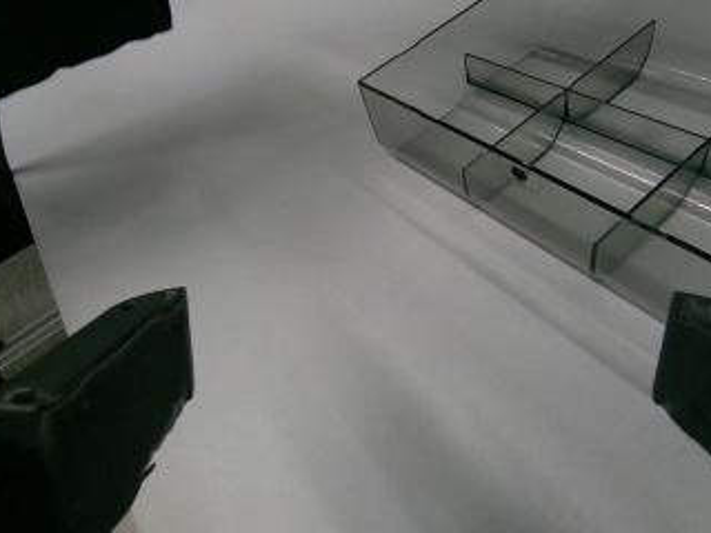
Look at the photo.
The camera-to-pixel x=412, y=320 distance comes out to 18.1 cm.
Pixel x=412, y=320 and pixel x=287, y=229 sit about 8.4 cm from each other.
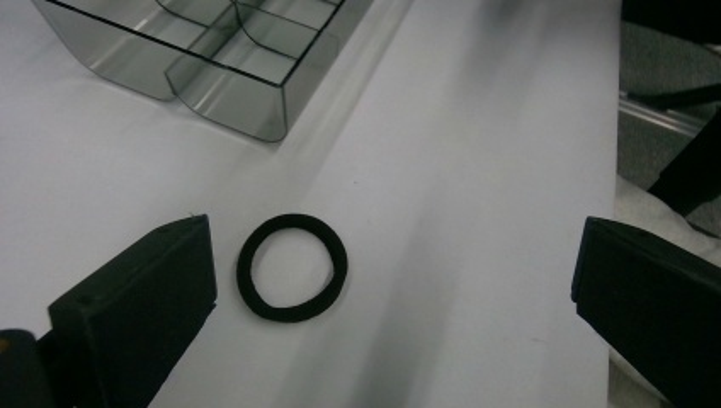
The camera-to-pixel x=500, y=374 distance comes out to 15.1 cm.
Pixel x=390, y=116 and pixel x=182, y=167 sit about 11.1 cm from each other.
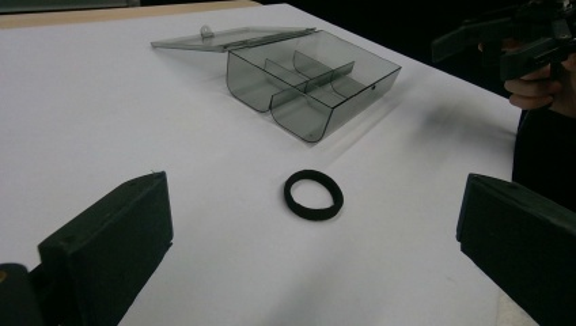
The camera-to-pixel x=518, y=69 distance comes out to 24.5 cm.
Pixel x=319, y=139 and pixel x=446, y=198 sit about 12.6 cm from each other.
